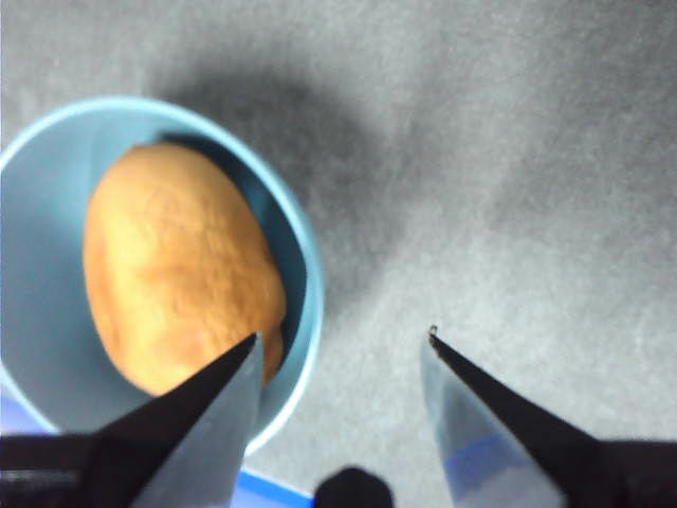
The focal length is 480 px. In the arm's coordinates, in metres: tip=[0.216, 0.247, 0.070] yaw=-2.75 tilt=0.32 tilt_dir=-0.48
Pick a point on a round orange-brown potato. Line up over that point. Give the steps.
Round orange-brown potato: at (182, 275)
Where the gripper would land: (378, 295)
Gap right in the picture ≈ -0.055 m
Gap up in the picture ≈ 0.015 m
Picture right, in the arm's axes = (cos(yaw), sin(yaw)) = (cos(-2.75), sin(-2.75)) = (-0.924, -0.382)
Picture up, in the arm's axes = (-sin(yaw), cos(yaw)) = (0.382, -0.924)
Move = gap right × picture right + gap up × picture up = -0.055 × (-0.924, -0.382) + 0.015 × (0.382, -0.924) = (0.057, 0.007) m
New position = tip + move = (0.216, 0.247) + (0.057, 0.007) = (0.273, 0.254) m
Distance to move = √(0.057² + 0.007²) = 0.057 m
Lined up to begin with (within 0.02 m)? 0.057 ≥ 0.02, so no
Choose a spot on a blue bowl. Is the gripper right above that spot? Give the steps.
Blue bowl: at (57, 370)
Where the gripper would land: (378, 295)
Gap right in the picture ≈ -0.115 m
Gap up in the picture ≈ -0.027 m
Picture right, in the arm's axes = (cos(yaw), sin(yaw)) = (cos(-2.75), sin(-2.75)) = (-0.924, -0.382)
Picture up, in the arm's axes = (-sin(yaw), cos(yaw)) = (0.382, -0.924)
Move = gap right × picture right + gap up × picture up = -0.115 × (-0.924, -0.382) + (-0.027) × (0.382, -0.924) = (0.096, 0.069) m
New position = tip + move = (0.216, 0.247) + (0.096, 0.069) = (0.312, 0.316) m
Distance to move = √(0.096² + 0.069²) = 0.118 m
Lined up (within 0.02 m)? 0.118 ≥ 0.02, so no
